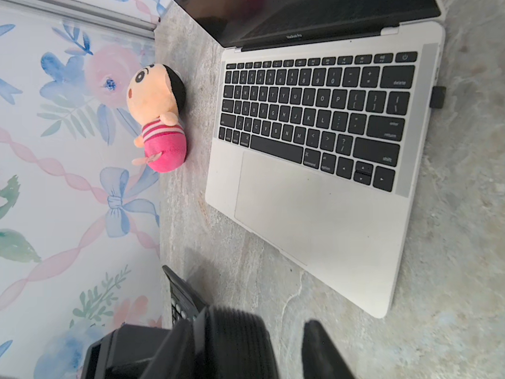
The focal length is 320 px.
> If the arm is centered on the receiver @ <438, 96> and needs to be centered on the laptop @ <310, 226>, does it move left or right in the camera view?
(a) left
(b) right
(a)
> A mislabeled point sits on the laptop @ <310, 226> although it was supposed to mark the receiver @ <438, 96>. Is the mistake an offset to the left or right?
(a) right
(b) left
(b)
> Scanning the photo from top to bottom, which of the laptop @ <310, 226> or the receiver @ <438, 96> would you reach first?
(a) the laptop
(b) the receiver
(b)
